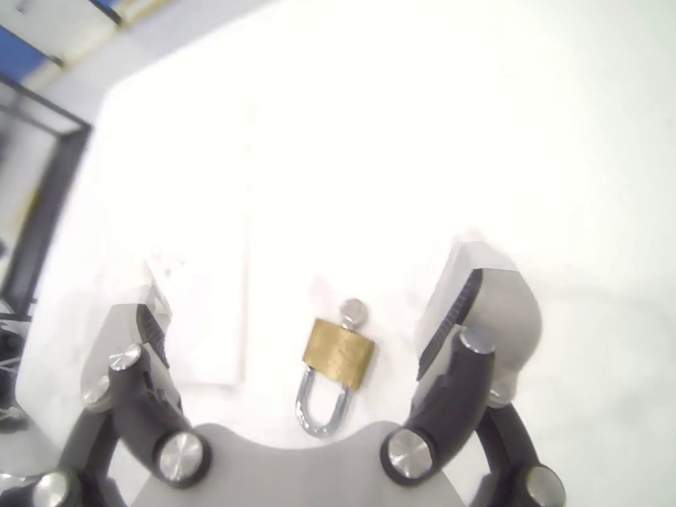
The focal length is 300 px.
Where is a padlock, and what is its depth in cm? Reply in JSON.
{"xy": [335, 352], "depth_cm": 20.3}
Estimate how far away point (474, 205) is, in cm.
19.4
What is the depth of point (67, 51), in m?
2.637
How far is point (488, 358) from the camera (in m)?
0.069
